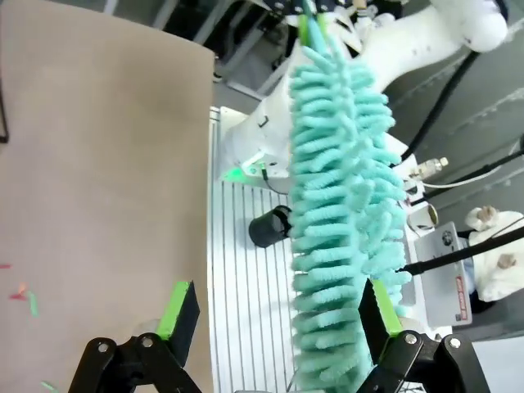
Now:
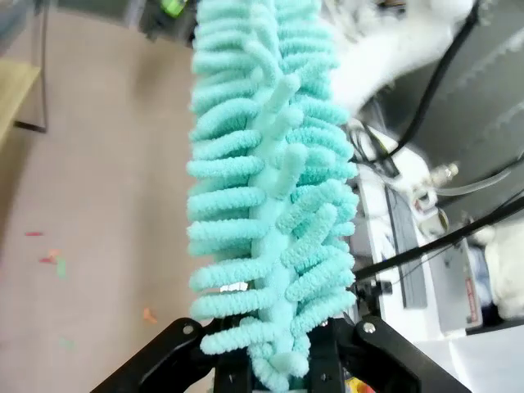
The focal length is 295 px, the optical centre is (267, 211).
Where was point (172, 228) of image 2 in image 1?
[153, 244]
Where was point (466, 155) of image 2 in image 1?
[449, 142]
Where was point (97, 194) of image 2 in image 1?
[67, 211]
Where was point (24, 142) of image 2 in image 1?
out of view
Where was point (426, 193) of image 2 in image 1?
[415, 184]
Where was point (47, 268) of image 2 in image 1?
[19, 304]
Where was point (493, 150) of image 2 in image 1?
[476, 136]
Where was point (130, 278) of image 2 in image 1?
[112, 308]
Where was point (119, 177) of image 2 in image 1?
[90, 188]
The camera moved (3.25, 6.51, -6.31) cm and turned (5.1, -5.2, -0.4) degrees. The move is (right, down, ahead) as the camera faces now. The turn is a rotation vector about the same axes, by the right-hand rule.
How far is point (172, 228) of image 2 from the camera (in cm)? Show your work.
Same point in image 1: (153, 244)
Lens distortion: too large to triangulate
Depth by eye ≈ 54.5 cm
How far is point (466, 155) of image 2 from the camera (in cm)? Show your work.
Same point in image 1: (449, 142)
Lens distortion: too large to triangulate
Depth by eye ≈ 202.1 cm
